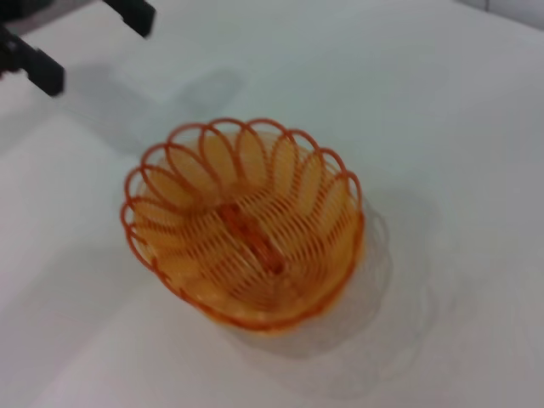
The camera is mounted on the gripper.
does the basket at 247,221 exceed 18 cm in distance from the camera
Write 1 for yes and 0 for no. 1
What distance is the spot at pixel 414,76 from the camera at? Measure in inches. 18.7 in.
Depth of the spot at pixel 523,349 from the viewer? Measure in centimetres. 28.8 cm.
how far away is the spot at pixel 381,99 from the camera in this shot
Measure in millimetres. 462 mm.
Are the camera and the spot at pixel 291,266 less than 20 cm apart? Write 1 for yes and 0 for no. 0
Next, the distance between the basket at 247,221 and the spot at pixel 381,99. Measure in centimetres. 19.1 cm.
